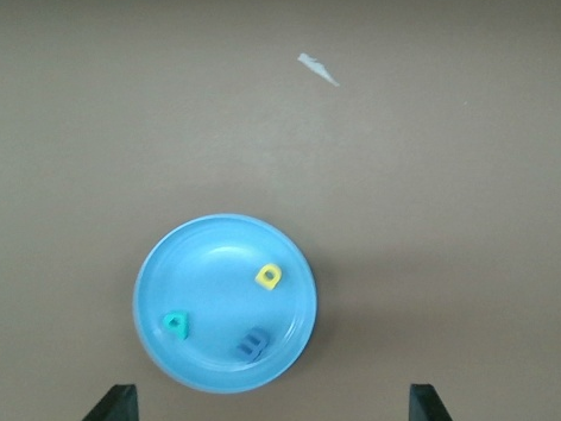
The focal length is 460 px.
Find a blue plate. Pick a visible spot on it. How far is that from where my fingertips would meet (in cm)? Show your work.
Where the fingertips would meet: at (275, 394), depth ≈ 16.4 cm
Blue plate: at (222, 327), depth ≈ 52.4 cm
Ahead = object depth − fingertip depth = 52.4 − 16.4 = 36.0 cm
Right of the fingertips ≈ -8.2 cm
Down from the fingertips ≈ 6.0 cm
Total distance = √(ahead² + right² + down²) = √(36.0² + (-8.2)² + 6.0²) = 37.4 cm
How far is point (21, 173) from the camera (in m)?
0.508
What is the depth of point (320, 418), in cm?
53.7
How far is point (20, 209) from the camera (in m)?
0.510
